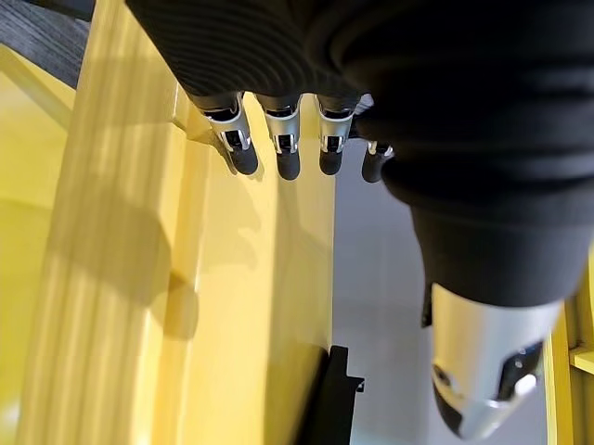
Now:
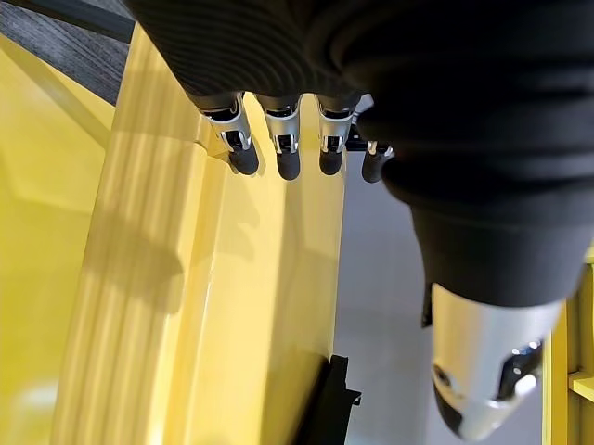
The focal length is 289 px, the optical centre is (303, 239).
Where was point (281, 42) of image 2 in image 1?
on the gripper
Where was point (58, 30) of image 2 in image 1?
[29, 25]
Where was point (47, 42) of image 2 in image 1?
[17, 37]
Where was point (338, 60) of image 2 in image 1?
on the gripper
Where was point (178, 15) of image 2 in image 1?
on the gripper
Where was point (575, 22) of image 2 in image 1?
on the gripper
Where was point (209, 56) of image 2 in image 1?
on the gripper
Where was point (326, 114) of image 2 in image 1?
on the gripper
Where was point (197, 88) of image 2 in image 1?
on the gripper
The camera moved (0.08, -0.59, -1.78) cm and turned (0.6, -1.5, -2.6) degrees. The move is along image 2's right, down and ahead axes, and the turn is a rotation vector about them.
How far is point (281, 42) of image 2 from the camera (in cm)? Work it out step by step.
Same point in image 1: it moves with the camera, so can't triangulate
Depth by eye ≈ 6.6 cm
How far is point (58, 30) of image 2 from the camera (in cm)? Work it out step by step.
Same point in image 1: (29, 25)
Lens distortion: small
With the camera's turn undone = (29, 25) rotated by (-0.6, 1.5, 2.6) degrees = (55, 23)
Disparity in y = 23 - 30 = -7 px, too small to triangulate
Depth by eye ≈ 59.6 cm
